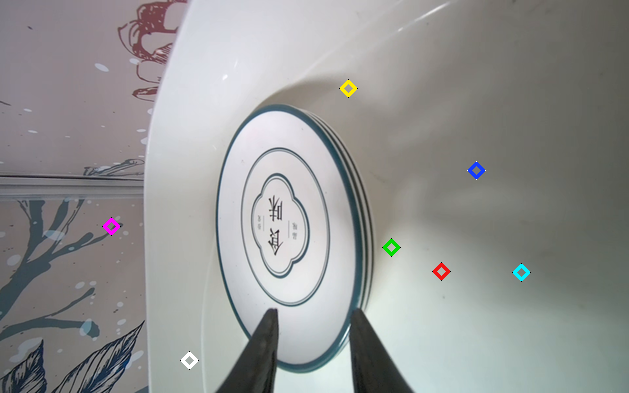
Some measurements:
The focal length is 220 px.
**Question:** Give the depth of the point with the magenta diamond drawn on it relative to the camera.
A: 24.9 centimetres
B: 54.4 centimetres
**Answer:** B: 54.4 centimetres

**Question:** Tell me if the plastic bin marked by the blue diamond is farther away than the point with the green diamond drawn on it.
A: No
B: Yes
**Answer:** A: No

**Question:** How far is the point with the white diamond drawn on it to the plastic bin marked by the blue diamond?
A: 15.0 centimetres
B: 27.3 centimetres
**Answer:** B: 27.3 centimetres

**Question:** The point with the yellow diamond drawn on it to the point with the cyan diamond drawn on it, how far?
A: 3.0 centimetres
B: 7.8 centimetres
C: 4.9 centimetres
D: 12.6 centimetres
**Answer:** D: 12.6 centimetres

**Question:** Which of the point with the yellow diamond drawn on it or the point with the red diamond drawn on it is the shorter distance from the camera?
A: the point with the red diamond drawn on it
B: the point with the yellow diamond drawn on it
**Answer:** A: the point with the red diamond drawn on it

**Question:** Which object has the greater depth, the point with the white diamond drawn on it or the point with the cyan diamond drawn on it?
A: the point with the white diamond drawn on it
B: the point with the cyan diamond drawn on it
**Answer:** A: the point with the white diamond drawn on it

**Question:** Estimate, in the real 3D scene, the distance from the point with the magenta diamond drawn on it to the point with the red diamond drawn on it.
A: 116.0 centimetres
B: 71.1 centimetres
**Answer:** B: 71.1 centimetres

